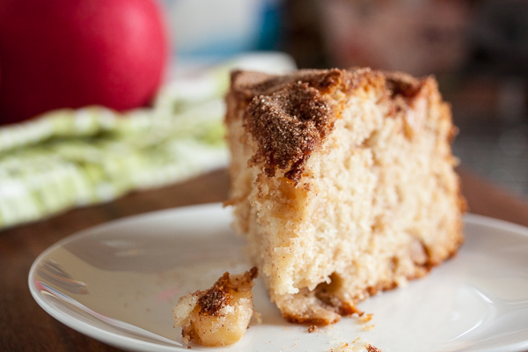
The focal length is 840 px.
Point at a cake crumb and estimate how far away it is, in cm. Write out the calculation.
Location: (217, 311)
Opposite edges: (181, 335), (257, 275)
Size in the image = sqrt((257 - 181)^2 + (335 - 275)^2) = 97 px
Real size: about 2.7 cm
Distance = focal length * real size / size in the image = 840 * 2.7 / 97 = 23.4 cm
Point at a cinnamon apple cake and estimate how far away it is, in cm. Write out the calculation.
Location: (341, 183)
Opposite edges: (317, 70), (364, 297)
Size in the image = sqrt((364 - 317)^2 + (297 - 70)^2) = 232 px
Real size: about 7.3 cm
Distance = focal length * real size / size in the image = 840 * 7.3 / 232 = 26.4 cm
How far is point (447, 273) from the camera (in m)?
0.28
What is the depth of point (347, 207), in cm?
26.4
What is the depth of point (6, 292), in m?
0.27
